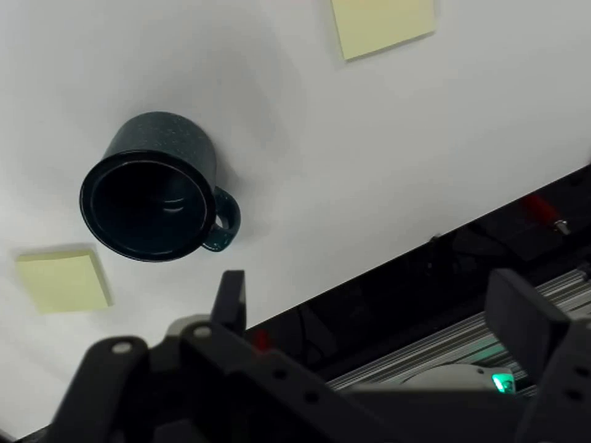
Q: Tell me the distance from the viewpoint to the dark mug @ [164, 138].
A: roughly 33.7 centimetres
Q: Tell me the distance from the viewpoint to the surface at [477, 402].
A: roughly 9.3 centimetres
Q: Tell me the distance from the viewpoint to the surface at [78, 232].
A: roughly 44.2 centimetres
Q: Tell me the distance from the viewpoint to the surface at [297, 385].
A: roughly 8.8 centimetres
